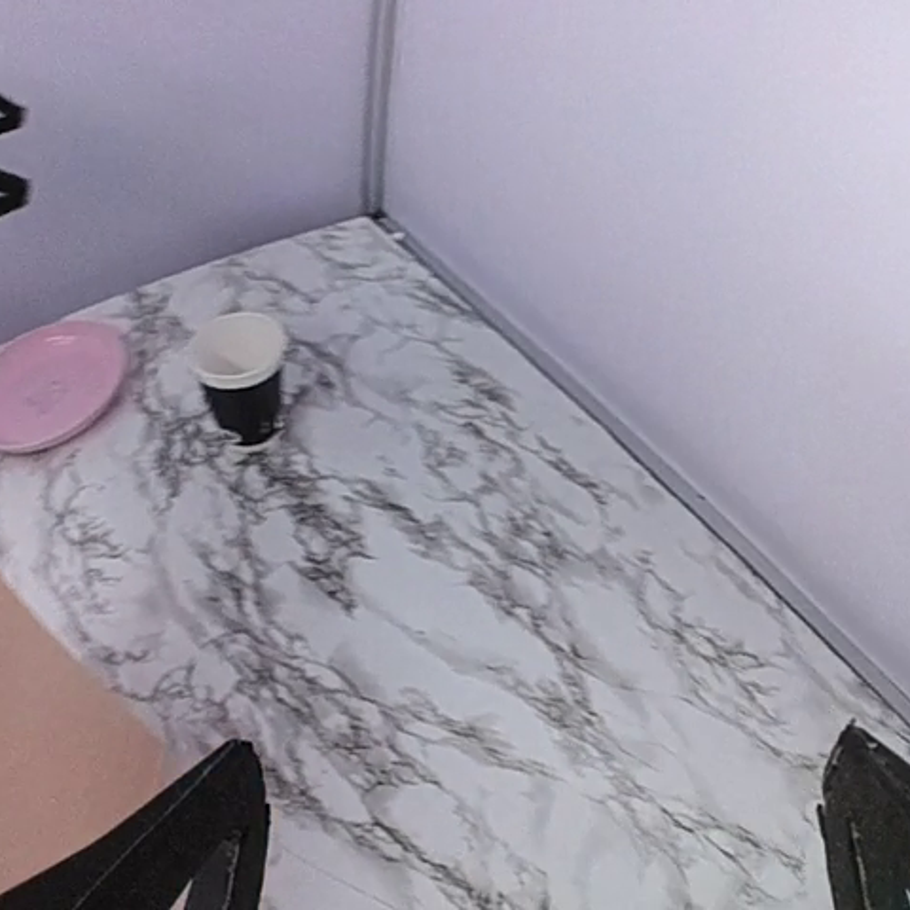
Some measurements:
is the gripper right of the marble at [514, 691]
yes
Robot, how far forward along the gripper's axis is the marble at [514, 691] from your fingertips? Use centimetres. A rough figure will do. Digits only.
28
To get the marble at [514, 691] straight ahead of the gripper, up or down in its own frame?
down
